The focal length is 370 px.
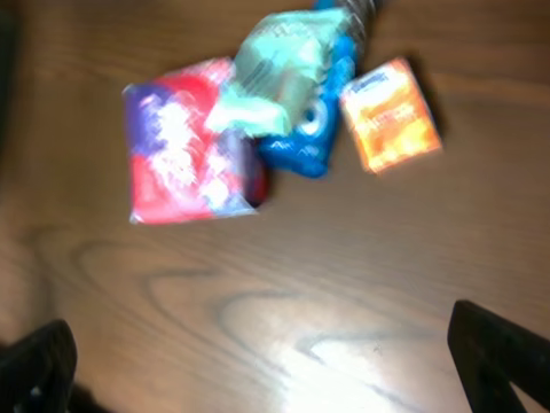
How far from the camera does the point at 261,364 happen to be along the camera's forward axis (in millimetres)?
351

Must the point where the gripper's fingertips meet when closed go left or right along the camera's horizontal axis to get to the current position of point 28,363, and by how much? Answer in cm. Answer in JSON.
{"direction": "left", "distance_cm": 4.2}

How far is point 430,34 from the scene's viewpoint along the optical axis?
0.301 meters

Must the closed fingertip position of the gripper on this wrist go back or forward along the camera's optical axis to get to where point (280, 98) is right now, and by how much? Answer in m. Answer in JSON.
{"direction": "forward", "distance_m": 0.177}

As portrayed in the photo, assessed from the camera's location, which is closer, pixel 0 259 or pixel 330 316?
pixel 330 316

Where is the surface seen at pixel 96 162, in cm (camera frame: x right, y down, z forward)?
(-21.3, -5.3, 43.1)

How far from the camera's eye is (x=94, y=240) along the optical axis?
43.0 cm

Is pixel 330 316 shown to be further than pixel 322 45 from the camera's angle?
Yes

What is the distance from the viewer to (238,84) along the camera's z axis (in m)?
0.284

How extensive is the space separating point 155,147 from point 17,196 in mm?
294

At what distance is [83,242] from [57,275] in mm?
63

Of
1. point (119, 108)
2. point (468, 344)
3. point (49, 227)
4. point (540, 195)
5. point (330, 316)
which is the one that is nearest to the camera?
point (468, 344)

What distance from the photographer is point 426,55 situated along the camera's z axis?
30.1 centimetres

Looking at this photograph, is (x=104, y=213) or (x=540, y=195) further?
(x=104, y=213)

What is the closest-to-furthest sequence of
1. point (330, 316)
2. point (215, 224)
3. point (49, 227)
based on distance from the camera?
point (330, 316) < point (215, 224) < point (49, 227)

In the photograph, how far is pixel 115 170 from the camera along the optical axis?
0.420 metres

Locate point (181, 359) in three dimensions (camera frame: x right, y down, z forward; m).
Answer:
(-0.098, 0.161, 0.384)

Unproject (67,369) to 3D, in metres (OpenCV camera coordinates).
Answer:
(-0.049, 0.039, 0.085)

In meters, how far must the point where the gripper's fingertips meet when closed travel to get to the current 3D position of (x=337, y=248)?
0.238

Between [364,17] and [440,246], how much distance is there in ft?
0.615

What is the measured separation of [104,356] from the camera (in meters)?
0.424

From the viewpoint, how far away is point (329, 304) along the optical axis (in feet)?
1.075

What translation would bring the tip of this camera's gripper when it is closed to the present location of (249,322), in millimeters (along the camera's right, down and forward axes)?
(-19, 77, 261)

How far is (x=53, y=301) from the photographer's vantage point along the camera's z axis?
1.497 ft

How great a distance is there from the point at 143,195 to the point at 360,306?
0.214 m

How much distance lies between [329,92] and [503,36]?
0.431 feet

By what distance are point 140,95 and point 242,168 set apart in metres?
0.128
